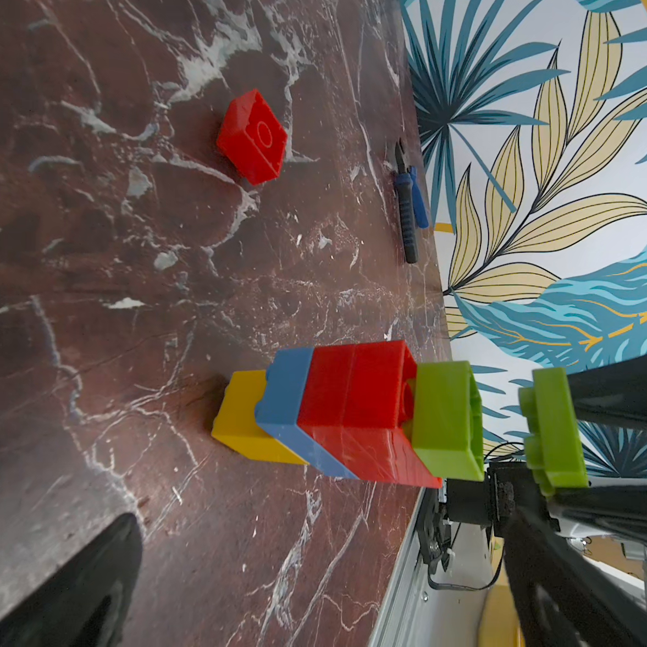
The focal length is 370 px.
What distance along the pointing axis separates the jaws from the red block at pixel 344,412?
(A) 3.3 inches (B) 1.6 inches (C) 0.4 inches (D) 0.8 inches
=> (B) 1.6 inches
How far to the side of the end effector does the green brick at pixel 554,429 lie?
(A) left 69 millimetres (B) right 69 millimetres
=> (B) right 69 millimetres
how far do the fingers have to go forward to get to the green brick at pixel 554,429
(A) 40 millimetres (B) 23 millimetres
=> (B) 23 millimetres
